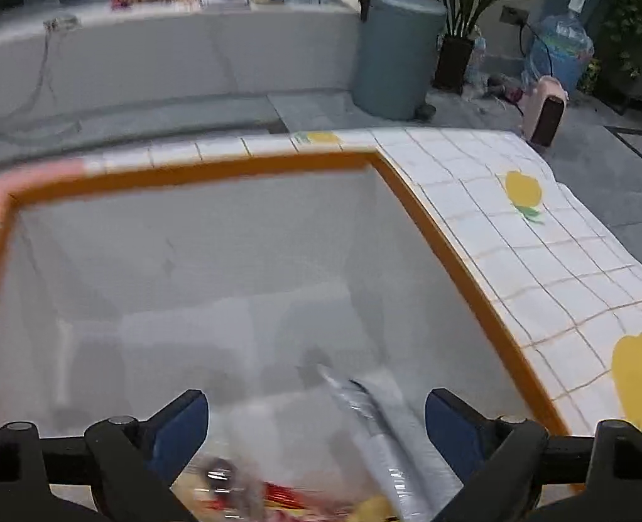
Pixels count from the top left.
Distance, the orange-rimmed box at pixel (201, 175) to the surface at (364, 61)?
=> 130.9 cm
If I'm looking through this camera, how far away is the orange-rimmed box at pixel (201, 175)?
=> 24.0 cm
If you measured from the camera, would the surface at (164, 234) or the surface at (364, 61) be closer?
=> the surface at (164, 234)
When you look at this picture and think about how far things are from the camera, which would you say is nearer, the surface at (185, 103) or the surface at (268, 281)?
=> the surface at (268, 281)
Estimate how far the surface at (268, 281) lies from the surface at (185, 103) in the physical scene.
=> 125.4 cm
Estimate the true distance between the surface at (164, 234) and the surface at (8, 66).
=> 127.4 cm
